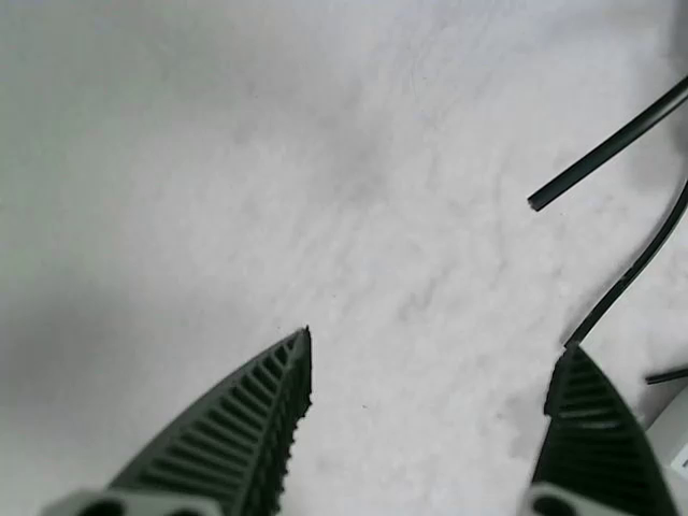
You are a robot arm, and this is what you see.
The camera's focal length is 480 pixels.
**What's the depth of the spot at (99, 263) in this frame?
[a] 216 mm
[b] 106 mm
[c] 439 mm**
[a]

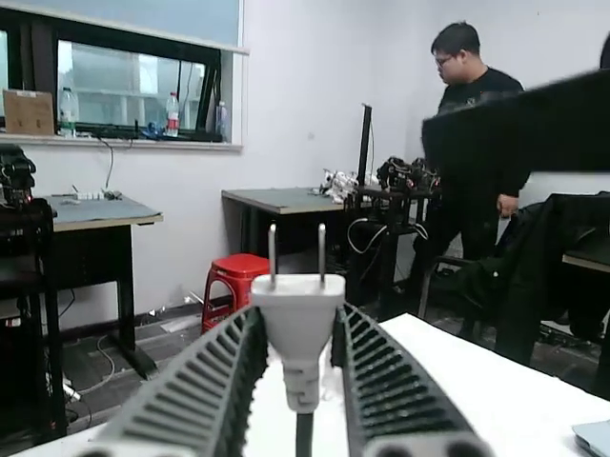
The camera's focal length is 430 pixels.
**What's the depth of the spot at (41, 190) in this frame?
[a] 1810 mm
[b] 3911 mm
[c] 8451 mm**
[a]

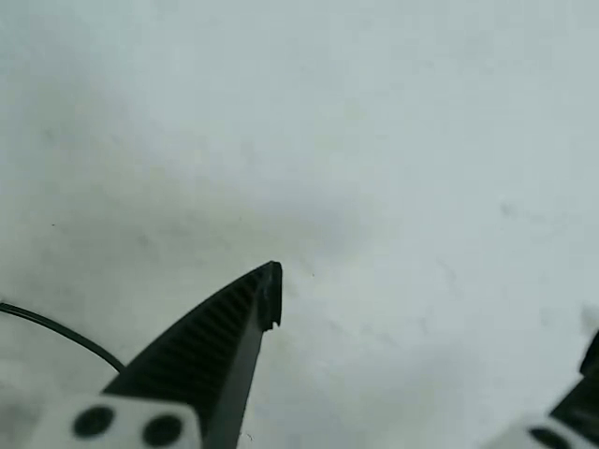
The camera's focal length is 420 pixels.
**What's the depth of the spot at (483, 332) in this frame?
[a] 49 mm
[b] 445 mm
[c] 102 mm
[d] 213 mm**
[d]

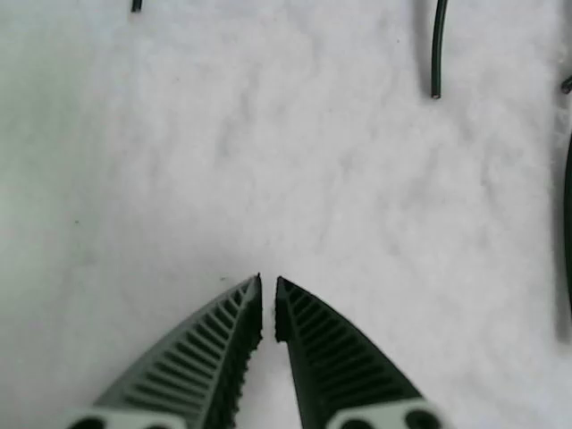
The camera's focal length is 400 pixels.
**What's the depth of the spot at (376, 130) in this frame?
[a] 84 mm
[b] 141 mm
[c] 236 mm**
[b]

